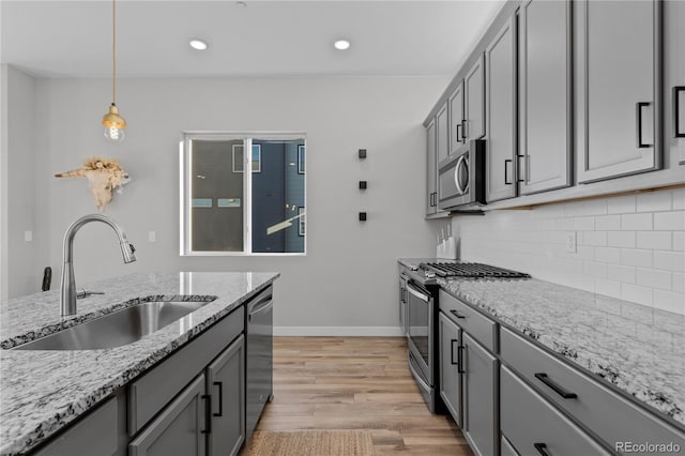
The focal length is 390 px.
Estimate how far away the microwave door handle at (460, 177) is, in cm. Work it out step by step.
Edge pixels: (461, 155), (461, 194)
Physical size ≈ 27.1 cm
Size in pixels = 194 − 155 = 39 px
Distance from the camera = focal length × physical size / size in pixels = 390 × 27.1 / 39 = 271.0 cm
